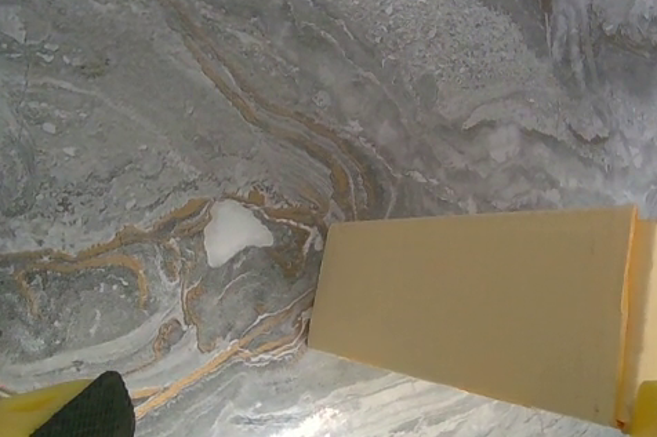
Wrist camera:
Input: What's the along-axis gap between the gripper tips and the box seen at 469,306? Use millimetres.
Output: 35 mm
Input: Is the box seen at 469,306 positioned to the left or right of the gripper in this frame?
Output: right
